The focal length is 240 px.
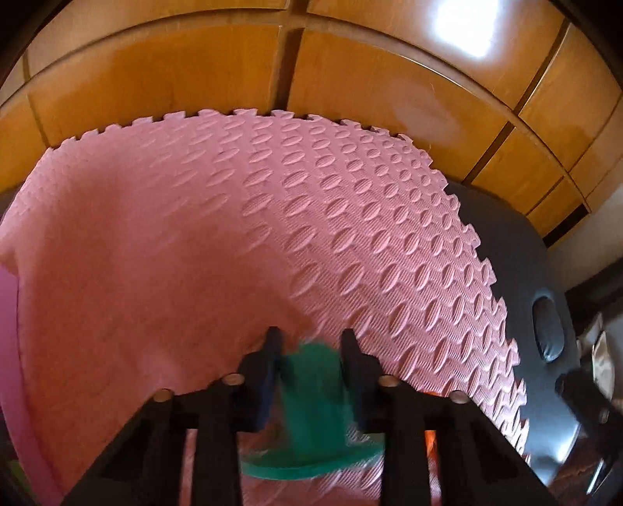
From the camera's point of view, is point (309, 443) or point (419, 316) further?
point (419, 316)

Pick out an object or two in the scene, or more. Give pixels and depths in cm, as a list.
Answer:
- pink foam mat (273, 218): 16.6 cm

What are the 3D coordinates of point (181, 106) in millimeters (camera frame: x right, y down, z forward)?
(-158, -203, 210)

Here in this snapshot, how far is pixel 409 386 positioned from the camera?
7.2cm

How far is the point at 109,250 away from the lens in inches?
4.89

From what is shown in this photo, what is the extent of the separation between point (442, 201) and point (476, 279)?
97 mm

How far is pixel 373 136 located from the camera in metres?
0.265

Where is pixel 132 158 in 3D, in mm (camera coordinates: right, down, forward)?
(-173, -111, 166)

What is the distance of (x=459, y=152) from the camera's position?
0.323 m

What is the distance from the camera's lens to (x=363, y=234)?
7.05 inches

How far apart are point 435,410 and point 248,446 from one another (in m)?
0.093

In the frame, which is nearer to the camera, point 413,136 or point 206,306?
point 206,306

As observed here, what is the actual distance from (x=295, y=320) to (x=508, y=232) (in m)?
0.414

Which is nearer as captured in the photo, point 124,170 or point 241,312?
point 241,312

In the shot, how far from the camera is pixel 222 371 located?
114 millimetres

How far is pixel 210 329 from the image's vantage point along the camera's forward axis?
0.122 metres

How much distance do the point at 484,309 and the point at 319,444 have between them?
18.9cm

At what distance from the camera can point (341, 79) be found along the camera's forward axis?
21.8cm
